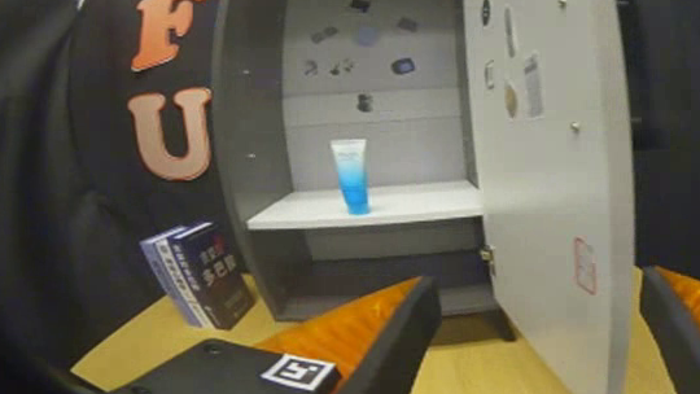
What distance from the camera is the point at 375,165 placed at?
0.926 m

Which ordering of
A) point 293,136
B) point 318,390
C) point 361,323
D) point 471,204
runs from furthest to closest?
point 293,136 > point 471,204 > point 361,323 > point 318,390

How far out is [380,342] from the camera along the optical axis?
0.116 meters

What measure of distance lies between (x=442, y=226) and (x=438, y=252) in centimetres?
7.5

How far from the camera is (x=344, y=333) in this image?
0.121 metres

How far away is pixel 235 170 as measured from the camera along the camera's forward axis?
67.8cm

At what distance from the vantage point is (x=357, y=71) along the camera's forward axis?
0.895 meters

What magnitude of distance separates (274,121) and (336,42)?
24.1 cm

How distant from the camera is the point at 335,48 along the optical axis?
2.924ft

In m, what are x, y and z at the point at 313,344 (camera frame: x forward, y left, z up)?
(0.116, 0.014, -0.047)

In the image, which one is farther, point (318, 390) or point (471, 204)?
point (471, 204)

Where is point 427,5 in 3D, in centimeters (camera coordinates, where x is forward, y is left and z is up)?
(85.1, -14.4, 48.4)

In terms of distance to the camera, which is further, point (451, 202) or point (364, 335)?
point (451, 202)

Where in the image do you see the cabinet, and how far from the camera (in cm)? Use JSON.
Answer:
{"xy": [256, 83], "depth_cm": 76.9}

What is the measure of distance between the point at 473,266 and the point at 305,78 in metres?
0.600

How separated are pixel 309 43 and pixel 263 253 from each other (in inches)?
20.15

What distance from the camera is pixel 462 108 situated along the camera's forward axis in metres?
0.857

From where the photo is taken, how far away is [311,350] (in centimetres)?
11.3
